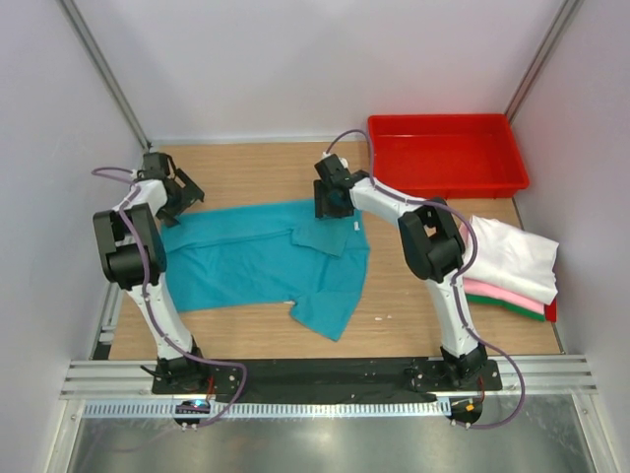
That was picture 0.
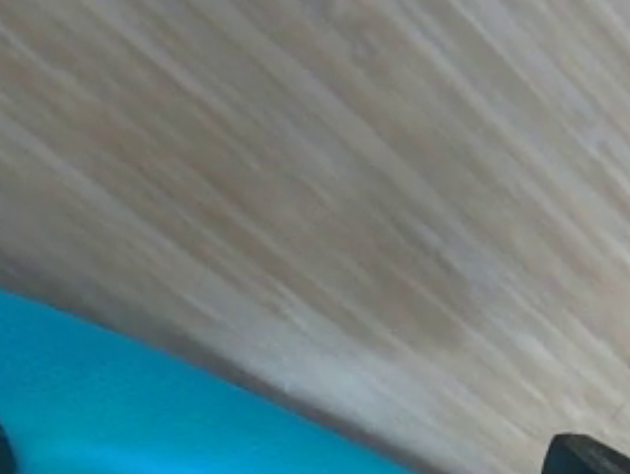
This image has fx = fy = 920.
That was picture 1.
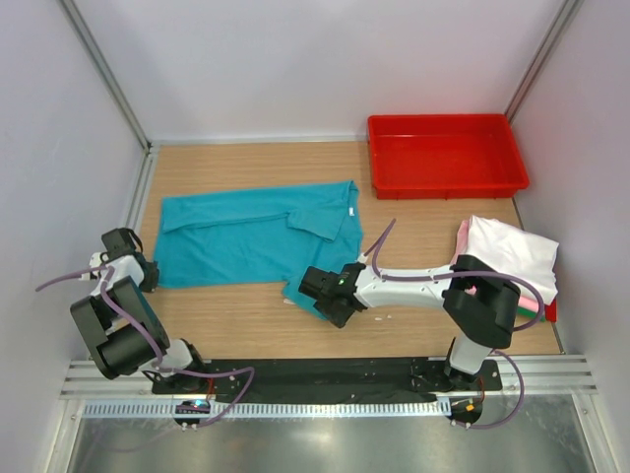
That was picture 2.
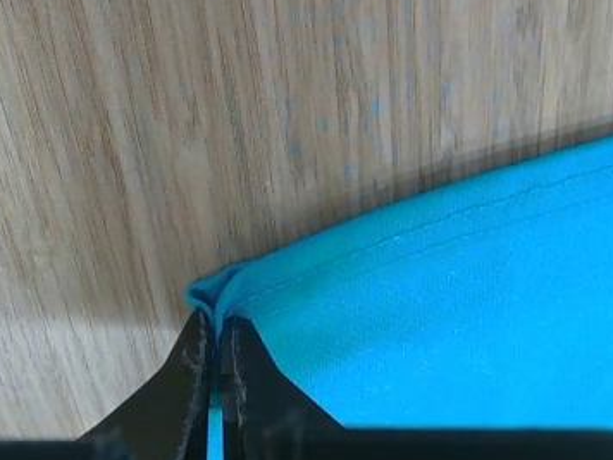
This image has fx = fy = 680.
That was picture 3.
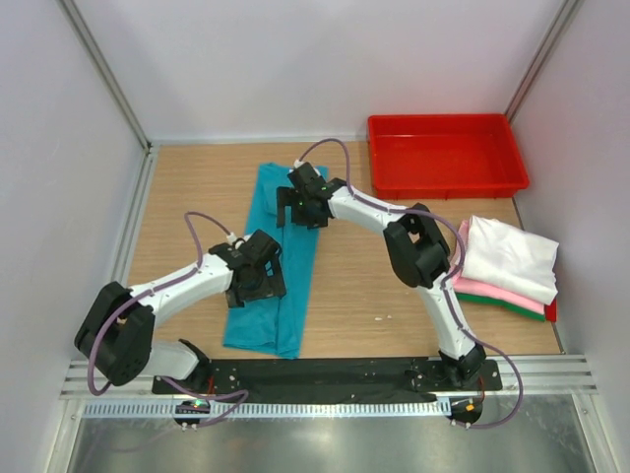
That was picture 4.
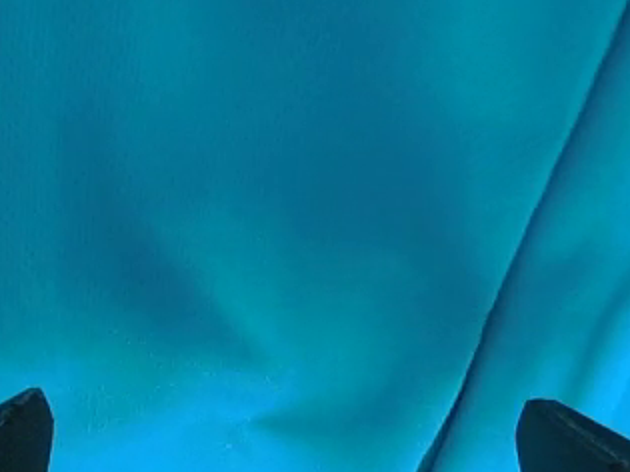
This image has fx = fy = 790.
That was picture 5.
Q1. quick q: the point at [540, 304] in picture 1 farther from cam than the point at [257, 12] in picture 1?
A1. Yes

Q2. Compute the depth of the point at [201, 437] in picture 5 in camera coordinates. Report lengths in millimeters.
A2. About 180 mm

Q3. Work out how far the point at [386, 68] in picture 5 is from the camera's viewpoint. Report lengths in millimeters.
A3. About 143 mm

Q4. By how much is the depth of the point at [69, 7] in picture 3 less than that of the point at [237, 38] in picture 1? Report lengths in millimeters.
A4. 25 mm

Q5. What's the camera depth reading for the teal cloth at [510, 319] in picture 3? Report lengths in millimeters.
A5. About 176 mm

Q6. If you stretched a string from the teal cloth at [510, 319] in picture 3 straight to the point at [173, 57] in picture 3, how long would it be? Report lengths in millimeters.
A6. About 107 mm

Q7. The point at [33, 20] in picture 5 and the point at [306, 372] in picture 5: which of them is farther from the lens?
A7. The point at [306, 372] in picture 5

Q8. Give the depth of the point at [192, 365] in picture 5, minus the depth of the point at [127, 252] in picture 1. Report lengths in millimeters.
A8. 23 mm

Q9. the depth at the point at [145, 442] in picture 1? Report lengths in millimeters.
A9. About 153 mm

